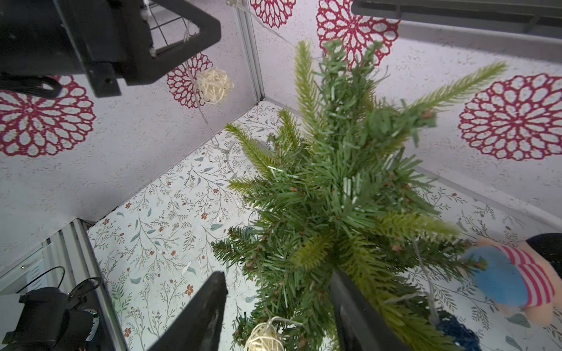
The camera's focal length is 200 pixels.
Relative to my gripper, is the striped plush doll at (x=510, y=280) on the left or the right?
The striped plush doll at (x=510, y=280)? right.

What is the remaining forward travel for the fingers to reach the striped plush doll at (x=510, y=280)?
I'd say 0.145 meters.

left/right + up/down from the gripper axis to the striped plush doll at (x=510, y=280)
Move the gripper 0.364 meters right and 0.192 meters down.

